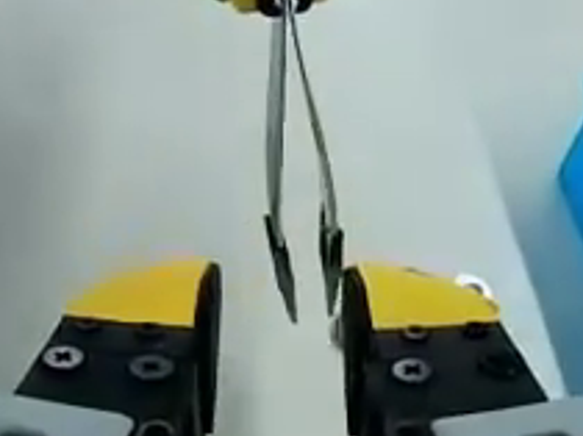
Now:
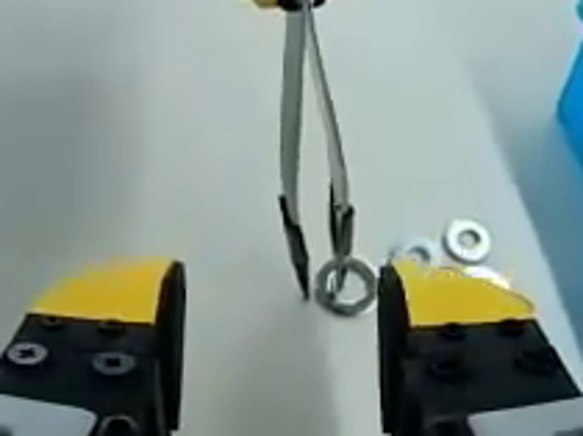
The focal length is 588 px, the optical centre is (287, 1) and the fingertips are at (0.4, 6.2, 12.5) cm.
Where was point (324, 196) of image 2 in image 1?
[314, 219]
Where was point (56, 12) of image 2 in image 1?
[83, 46]
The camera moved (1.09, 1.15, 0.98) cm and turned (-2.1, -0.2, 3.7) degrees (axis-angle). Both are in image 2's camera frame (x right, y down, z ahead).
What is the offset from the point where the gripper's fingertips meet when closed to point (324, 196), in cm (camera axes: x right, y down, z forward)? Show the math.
Match in image 1: (314, 219)
Lens distortion: too large to triangulate
Estimated depth ~ 17.6 cm
Right of the camera ~ 1.2 cm
Down from the camera ~ 6.1 cm
Offset = (right, down, depth) - fingertips = (1.2, 6.1, 17.6) - (0.4, 6.2, 12.5) = (0.8, -0.1, 5.1) cm
Between the fingers? no
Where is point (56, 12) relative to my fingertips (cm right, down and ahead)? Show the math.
Match in image 1: (83, 46)
Lens distortion: too large to triangulate
Estimated depth ~ 24.5 cm
Right of the camera ~ -10.1 cm
Down from the camera ~ 0.5 cm
Offset = (right, down, depth) - fingertips = (-10.1, 0.5, 24.5) - (0.4, 6.2, 12.5) = (-10.5, -5.7, 12.0) cm
Between the fingers? no
